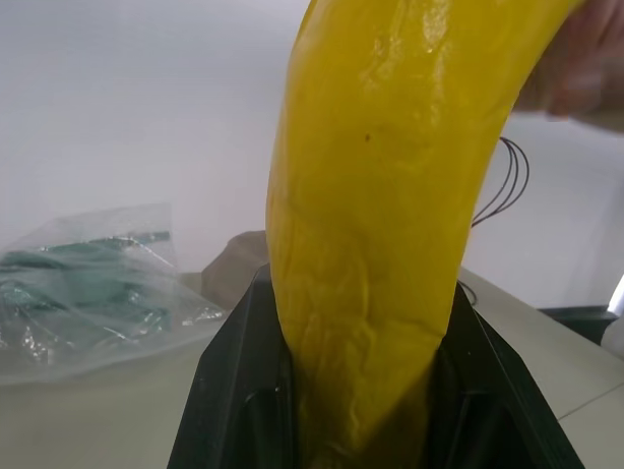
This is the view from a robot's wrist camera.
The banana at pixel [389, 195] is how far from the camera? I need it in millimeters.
Approximately 52mm.
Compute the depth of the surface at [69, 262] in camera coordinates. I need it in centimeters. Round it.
Maybe 41cm.
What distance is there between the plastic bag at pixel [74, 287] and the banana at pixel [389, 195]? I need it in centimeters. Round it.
Looks like 41cm.
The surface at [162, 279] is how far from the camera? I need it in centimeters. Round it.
46cm, roughly.
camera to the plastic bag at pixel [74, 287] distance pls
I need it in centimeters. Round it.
Depth: 38cm.
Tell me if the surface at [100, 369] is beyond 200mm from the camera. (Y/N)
Y.
